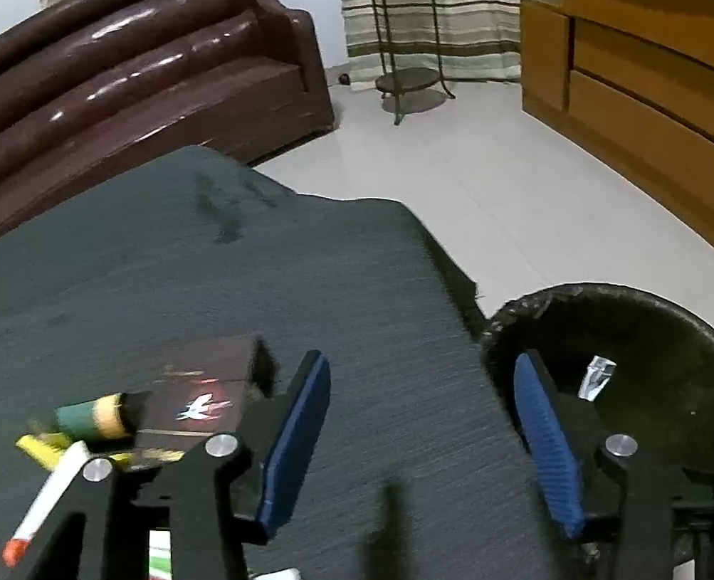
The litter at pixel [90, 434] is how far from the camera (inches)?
7.3 inches.
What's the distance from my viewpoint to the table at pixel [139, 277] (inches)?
11.5 inches.
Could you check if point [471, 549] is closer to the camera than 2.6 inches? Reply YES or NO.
NO.
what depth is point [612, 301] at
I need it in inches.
12.7 inches.
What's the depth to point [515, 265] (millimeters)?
1022 millimeters.
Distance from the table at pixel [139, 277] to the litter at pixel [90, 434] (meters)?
0.134 meters.
